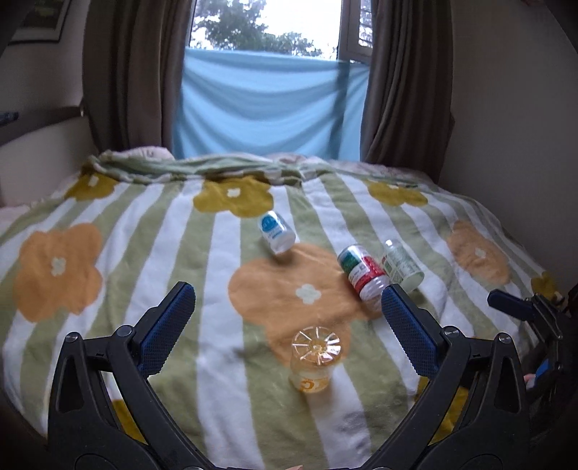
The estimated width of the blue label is 0.054 metres.
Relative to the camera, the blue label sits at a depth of 0.459 metres.
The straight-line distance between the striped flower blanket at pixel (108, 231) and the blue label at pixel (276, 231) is 0.422 metres.
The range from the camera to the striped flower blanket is 0.417 metres.
